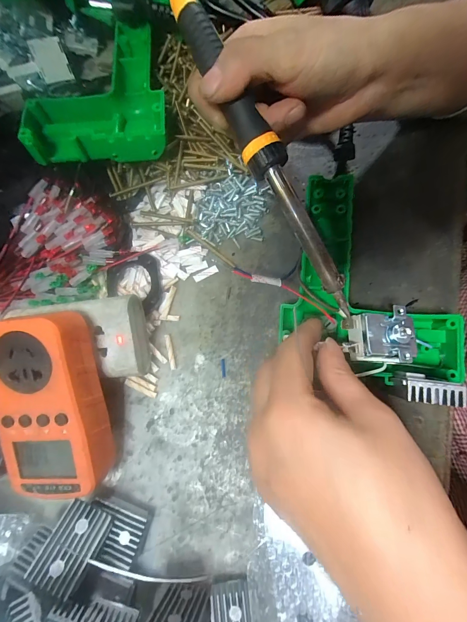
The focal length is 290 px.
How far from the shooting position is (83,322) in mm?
209

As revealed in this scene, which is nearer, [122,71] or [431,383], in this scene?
[431,383]

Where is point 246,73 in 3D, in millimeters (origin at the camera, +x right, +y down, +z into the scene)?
(7, -127, 156)

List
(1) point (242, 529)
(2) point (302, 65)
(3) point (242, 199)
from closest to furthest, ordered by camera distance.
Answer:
(2) point (302, 65) → (1) point (242, 529) → (3) point (242, 199)

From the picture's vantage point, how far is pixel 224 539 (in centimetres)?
21.0

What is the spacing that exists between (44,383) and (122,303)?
0.235 ft

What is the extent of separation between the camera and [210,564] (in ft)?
0.679

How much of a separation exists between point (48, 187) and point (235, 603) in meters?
0.346

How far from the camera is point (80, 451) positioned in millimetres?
197

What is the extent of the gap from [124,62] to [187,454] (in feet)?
1.137

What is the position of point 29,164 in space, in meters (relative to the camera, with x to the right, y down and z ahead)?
(-0.186, -0.133, 0.266)

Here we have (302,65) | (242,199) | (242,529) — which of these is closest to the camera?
(302,65)

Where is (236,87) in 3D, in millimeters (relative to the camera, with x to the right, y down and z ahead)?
(2, -123, 161)

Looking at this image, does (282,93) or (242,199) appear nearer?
(282,93)

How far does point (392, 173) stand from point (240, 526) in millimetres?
308

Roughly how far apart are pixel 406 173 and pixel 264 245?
0.136 metres

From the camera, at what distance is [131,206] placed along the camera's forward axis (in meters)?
0.281

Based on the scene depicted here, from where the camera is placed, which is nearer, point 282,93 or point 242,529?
point 282,93

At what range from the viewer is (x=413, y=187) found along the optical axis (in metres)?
0.249

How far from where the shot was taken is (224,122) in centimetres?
17.9

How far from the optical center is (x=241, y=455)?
22.0cm

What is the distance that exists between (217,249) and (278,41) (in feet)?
0.466

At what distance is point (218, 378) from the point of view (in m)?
0.236
